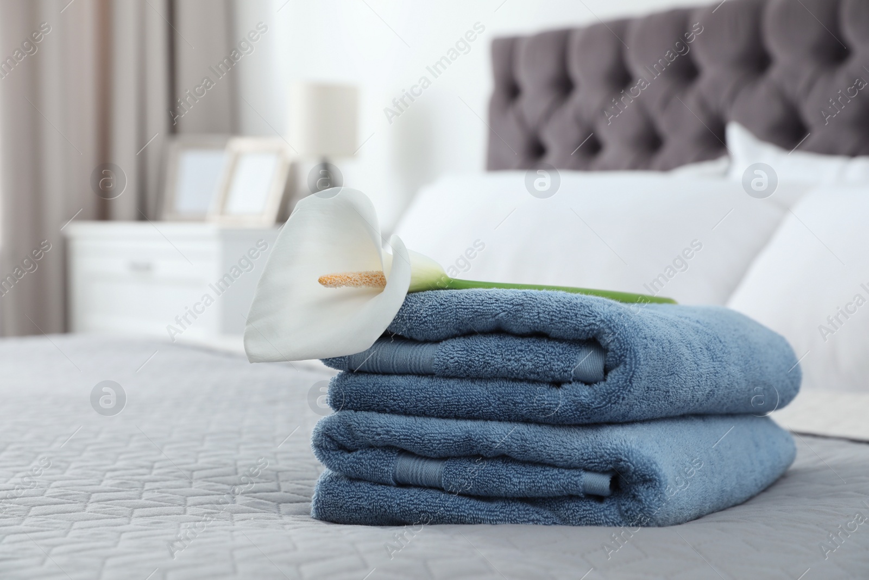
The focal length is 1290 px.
The distance between the lens and the calla lily flower is 40.8 in.
The distance from the camera to the white pillow at pixel (593, 231) exceeds that to the spot at (838, 268) by 10.0 in.
A string stretched from the stack of folded towels at pixel (552, 415) to the green flower stem at pixel (562, 288) would measure 6.2 in.
Between the spot at (615, 160) and the green flower stem, the nearer to the camera turns out to be the green flower stem.
As far as I can tell, the stack of folded towels is 39.1 in from the camera.
Along the camera's viewing axis, the blue towel at pixel (541, 471) is 39.3 in out.
